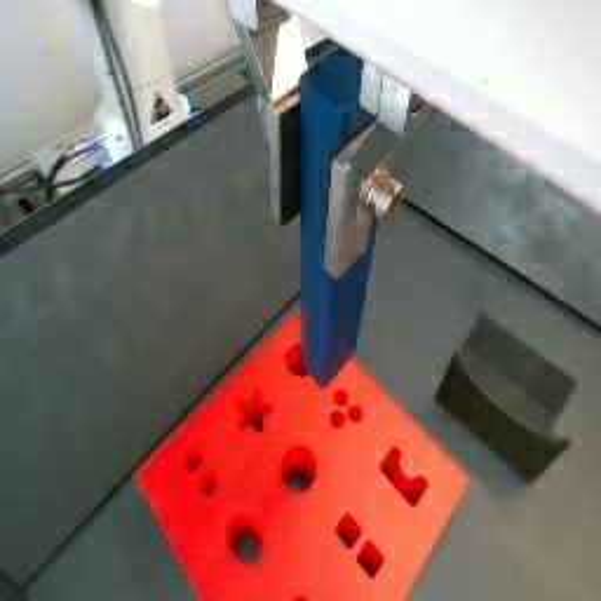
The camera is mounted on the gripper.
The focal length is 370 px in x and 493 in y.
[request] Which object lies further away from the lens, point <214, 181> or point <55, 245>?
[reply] point <214, 181>
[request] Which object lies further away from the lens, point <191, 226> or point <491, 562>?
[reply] point <191, 226>
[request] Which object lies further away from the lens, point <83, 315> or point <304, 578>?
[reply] point <83, 315>
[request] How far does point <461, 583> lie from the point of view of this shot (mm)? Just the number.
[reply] 354
